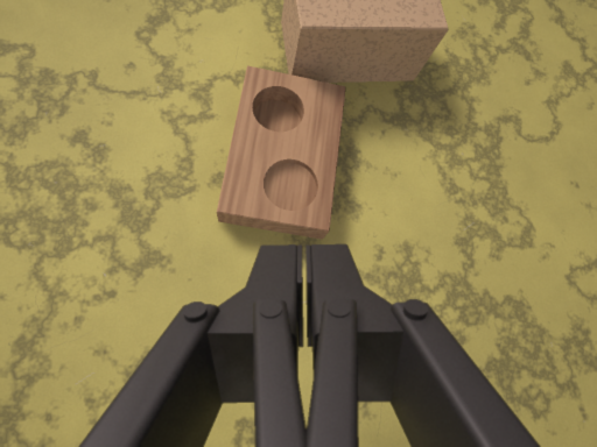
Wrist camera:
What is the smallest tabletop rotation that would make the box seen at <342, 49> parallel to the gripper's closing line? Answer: 7°
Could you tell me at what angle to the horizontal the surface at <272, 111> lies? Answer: 0°
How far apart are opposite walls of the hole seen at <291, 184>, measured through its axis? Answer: 0.027 m
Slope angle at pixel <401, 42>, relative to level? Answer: 90°
